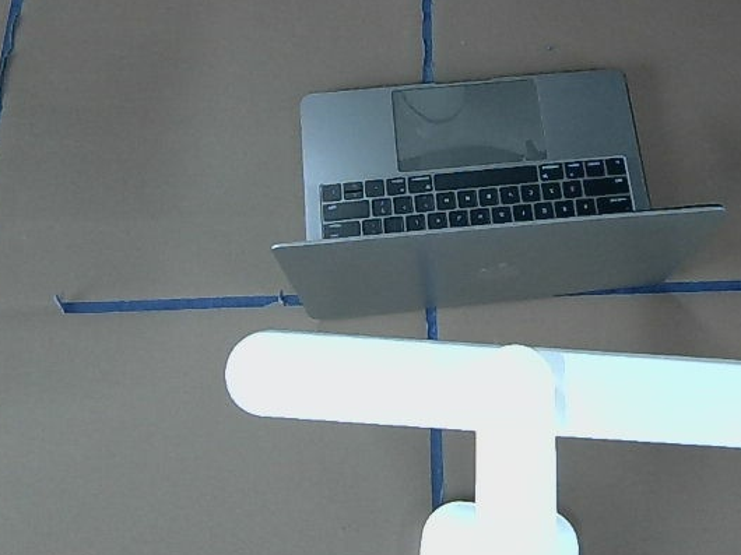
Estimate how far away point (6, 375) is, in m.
0.79
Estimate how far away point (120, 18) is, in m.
0.93
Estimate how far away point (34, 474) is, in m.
0.76
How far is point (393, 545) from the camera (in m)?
0.75
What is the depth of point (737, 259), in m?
0.86
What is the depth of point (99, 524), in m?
0.75
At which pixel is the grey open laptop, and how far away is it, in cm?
(382, 214), 85.2 cm
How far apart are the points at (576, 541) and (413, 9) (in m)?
0.52
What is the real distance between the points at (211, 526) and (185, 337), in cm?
15.4
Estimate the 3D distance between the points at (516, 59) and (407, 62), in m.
0.10
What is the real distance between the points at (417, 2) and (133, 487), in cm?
50.8
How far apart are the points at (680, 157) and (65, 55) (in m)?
0.59
